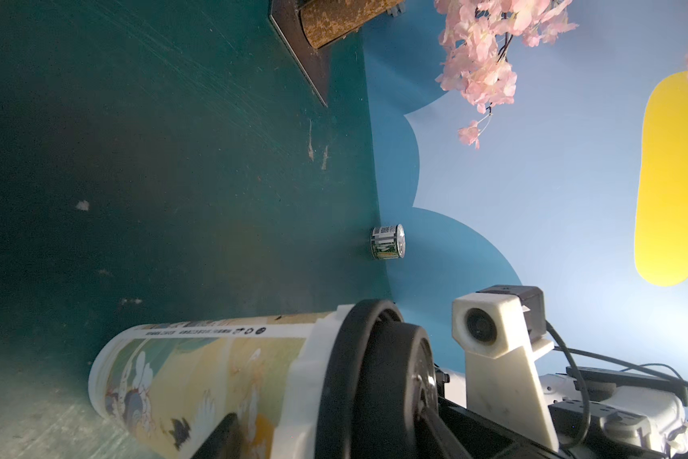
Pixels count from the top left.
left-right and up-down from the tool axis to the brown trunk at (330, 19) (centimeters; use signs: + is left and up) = [-0.3, 18.1]
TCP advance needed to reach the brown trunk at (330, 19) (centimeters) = 37.5
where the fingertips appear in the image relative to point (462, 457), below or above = above
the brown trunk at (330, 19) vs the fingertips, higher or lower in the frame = higher
